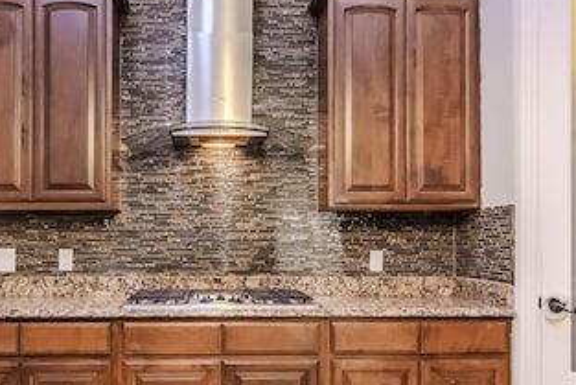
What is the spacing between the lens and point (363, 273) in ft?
12.2

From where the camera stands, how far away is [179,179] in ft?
12.0

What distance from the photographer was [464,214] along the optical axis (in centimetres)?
367

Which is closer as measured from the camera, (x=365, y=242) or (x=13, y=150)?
(x=13, y=150)

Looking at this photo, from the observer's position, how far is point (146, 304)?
300cm

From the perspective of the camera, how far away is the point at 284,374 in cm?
297

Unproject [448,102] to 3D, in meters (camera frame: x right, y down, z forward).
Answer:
(0.78, -0.44, 3.40)

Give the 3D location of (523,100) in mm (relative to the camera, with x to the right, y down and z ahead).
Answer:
(1031, -401, 3090)

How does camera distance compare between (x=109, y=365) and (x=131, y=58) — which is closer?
(x=109, y=365)

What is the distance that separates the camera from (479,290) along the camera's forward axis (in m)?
3.45

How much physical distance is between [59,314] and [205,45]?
153cm

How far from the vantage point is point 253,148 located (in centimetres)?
372

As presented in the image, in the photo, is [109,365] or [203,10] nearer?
[109,365]

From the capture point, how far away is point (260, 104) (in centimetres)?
375

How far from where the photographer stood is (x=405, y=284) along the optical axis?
373 cm

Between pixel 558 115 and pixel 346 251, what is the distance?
128 cm

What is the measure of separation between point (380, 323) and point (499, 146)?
1.02 meters

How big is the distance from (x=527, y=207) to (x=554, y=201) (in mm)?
112

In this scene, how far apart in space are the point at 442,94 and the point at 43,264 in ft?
7.42

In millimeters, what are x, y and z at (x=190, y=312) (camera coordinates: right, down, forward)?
(-440, 538, 2927)

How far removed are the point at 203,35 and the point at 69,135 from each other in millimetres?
853
